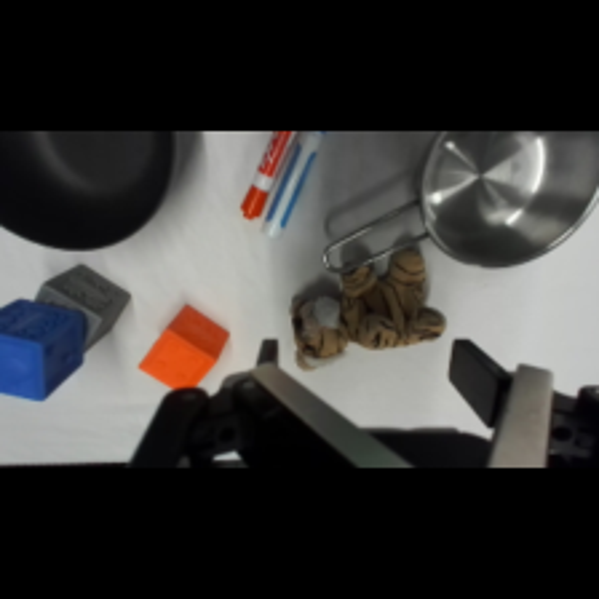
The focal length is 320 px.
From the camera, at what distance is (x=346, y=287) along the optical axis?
11.38 inches

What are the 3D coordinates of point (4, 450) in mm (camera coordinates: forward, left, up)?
(422, 388, -193)

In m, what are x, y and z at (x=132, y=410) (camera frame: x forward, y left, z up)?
(0.389, 0.202, -0.129)

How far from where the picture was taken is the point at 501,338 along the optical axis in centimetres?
33.6

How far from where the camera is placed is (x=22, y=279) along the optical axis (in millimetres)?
326

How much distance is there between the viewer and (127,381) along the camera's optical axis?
0.372 meters

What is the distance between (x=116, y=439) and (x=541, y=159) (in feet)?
1.758

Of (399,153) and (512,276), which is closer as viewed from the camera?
(399,153)

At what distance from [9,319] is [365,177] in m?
0.307

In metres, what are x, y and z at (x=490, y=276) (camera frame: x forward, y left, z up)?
(0.311, -0.183, 0.026)

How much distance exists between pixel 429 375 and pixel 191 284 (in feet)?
0.891

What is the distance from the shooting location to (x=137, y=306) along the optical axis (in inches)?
13.14

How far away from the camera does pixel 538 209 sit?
266 millimetres

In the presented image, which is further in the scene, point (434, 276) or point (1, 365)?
point (434, 276)

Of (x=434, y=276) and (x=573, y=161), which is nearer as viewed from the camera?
(x=573, y=161)

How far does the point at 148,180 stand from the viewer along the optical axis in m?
0.278

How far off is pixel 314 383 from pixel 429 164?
0.802ft

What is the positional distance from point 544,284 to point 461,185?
13.3cm

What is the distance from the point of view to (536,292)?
0.315 m

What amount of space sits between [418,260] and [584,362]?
23.1 cm

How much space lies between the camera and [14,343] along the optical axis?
239 millimetres
